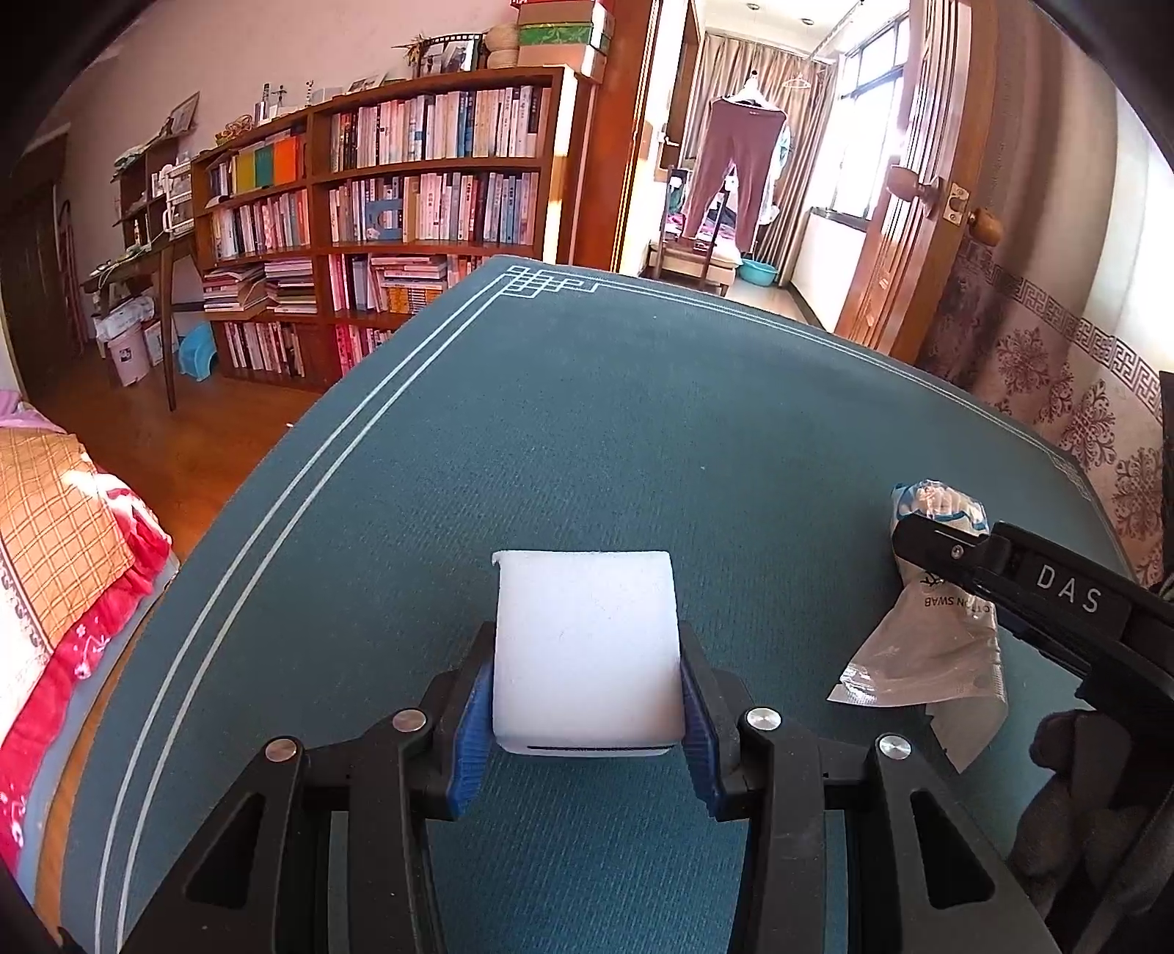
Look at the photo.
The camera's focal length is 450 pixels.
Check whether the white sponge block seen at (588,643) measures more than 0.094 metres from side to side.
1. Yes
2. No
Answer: 2.
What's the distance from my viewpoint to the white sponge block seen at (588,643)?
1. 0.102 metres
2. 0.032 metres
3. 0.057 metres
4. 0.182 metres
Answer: 1.
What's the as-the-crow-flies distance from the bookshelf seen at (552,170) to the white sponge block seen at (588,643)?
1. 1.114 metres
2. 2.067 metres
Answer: 1.
